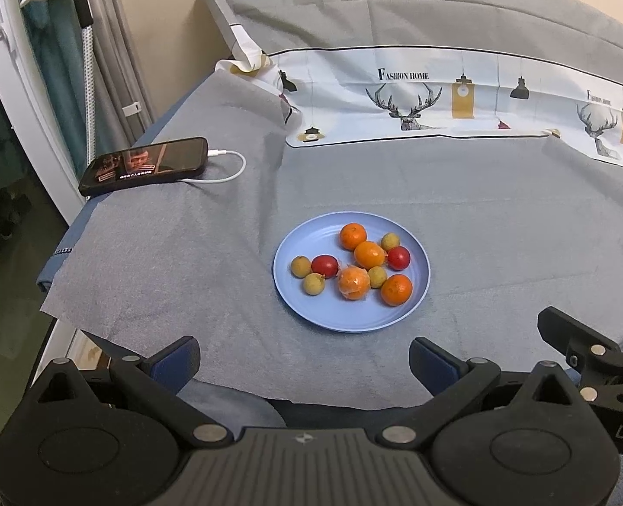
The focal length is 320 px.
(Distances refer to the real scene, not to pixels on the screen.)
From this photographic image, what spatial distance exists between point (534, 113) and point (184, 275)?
0.901 m

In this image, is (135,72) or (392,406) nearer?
(392,406)

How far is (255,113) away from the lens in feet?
1.671

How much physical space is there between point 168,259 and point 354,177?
1.292ft

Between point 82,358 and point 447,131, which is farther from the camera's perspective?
point 82,358

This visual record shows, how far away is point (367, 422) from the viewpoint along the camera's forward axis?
0.970 feet

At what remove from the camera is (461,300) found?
383mm

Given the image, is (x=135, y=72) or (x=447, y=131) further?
(x=135, y=72)

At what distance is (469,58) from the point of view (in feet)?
1.984

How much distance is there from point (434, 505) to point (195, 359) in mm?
119

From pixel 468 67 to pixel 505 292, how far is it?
570 mm

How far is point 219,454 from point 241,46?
0.636m

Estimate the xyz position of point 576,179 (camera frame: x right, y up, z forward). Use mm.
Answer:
(599, 170, 530)

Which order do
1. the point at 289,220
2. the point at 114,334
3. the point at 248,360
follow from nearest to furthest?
the point at 114,334 < the point at 248,360 < the point at 289,220

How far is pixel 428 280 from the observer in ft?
1.233

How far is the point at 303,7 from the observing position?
1.889 ft

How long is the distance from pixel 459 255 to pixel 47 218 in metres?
1.197

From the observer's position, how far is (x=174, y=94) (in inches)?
36.57

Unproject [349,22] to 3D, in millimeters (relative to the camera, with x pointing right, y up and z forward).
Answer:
(87, 526, 592)

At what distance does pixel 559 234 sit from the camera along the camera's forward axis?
44.1 cm

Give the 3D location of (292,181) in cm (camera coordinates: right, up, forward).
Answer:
(-3.4, 12.9, 57.2)

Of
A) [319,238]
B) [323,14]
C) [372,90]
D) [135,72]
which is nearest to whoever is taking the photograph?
[319,238]

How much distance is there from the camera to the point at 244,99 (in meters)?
0.493
